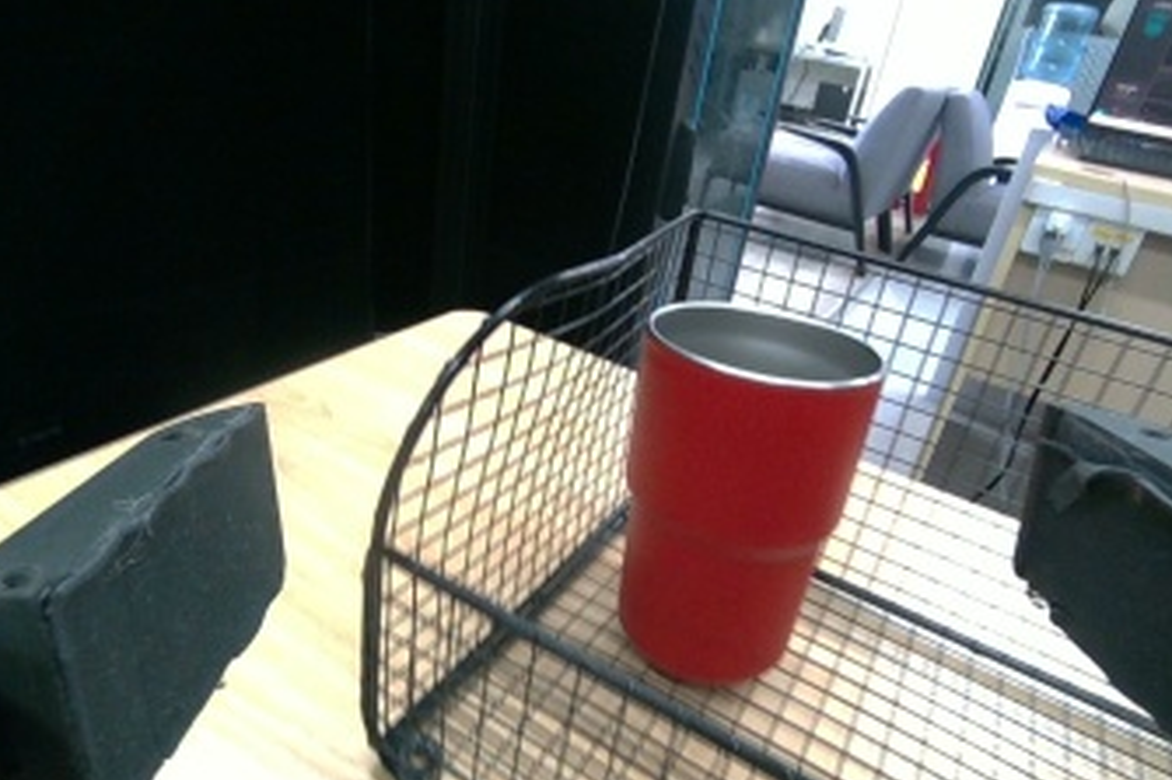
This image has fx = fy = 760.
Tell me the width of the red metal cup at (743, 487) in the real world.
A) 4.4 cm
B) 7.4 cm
B
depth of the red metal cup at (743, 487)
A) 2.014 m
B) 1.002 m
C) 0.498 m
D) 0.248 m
D
